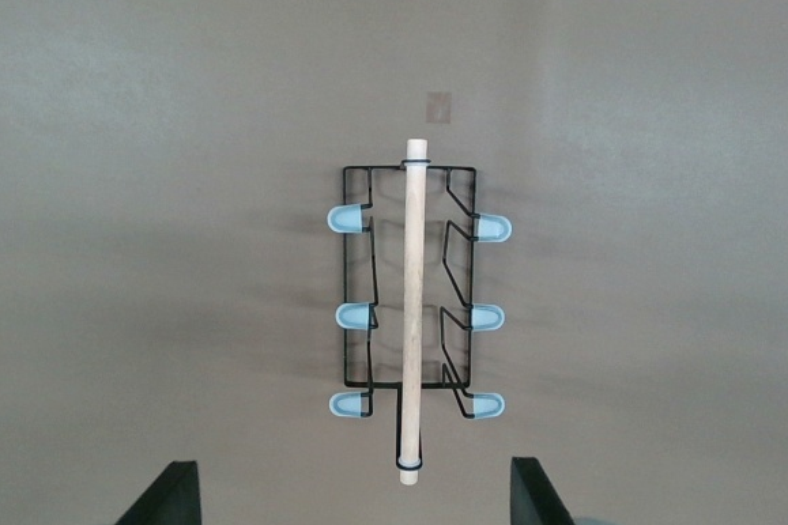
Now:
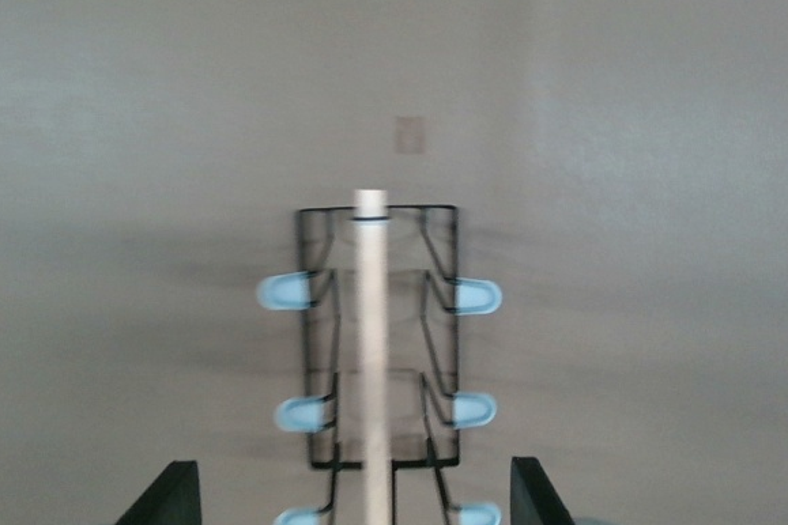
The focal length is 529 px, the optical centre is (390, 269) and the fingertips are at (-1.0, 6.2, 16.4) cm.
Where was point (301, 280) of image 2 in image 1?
[358, 209]
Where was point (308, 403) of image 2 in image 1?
[359, 307]
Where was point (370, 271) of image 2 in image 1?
[414, 200]
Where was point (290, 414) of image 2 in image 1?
[344, 315]
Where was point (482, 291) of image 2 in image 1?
[497, 224]
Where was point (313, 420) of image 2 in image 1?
[362, 321]
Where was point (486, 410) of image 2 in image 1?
[497, 317]
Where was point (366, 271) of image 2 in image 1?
[411, 200]
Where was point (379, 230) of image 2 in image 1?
[421, 170]
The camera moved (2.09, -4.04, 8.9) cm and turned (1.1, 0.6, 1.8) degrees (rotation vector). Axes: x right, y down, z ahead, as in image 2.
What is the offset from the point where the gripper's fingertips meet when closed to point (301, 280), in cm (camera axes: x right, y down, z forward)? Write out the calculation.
Same point in image 1: (358, 209)
Lens distortion: small
Without the rotation = (358, 209) rotated by (-1.1, -0.6, -1.8) degrees = (351, 220)
Disparity in y = 220 - 280 = -60 px
Pixels from centre = 220 - 269 = -49 px
Depth = (focal length × move down - pixels from centre × move ahead) / disparity = (529 × (-4.04) - (-49) × 8.9) / (-60) = (-2137.16 - (-436.1)) / (-60) = -1701.06 / (-60) = 28.4 cm
Right of the camera = (x - centre x) × depth / focal length = (301 - 390) × 28.4 / 529 = -4.8 cm
Down from the camera = (y - centre y) × depth / focal length = (280 - 269) × 28.4 / 529 = 0.6 cm
Offset = (right, down, depth) - fingertips = (-4.8, 0.6, 28.4) - (-1.0, 6.2, 16.4) = (-3.8, -5.6, 12.0) cm
Between the fingers? no
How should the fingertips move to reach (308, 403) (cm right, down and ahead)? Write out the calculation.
Same point in image 1: (359, 307)
Lens distortion: small
Without the rotation = (359, 307) rotated by (-1.1, -0.6, -1.8) degrees = (355, 318)
Disparity in y = 318 - 403 = -85 px
Pixels from centre = 318 - 269 = 49 px
Depth = (focal length × move down - pixels from centre × move ahead) / disparity = (529 × (-4.04) - 49 × 8.9) / (-85) = (-2137.16 - 436.1) / (-85) = -2573.26 / (-85) = 30.3 cm
Right of the camera = (x - centre x) × depth / focal length = (308 - 390) × 30.3 / 529 = -4.7 cm
Down from the camera = (y - centre y) × depth / focal length = (403 - 269) × 30.3 / 529 = 7.7 cm
Offset = (right, down, depth) - fingertips = (-4.7, 7.7, 30.3) - (-1.0, 6.2, 16.4) = (-3.7, 1.5, 13.9) cm
Between the fingers? no
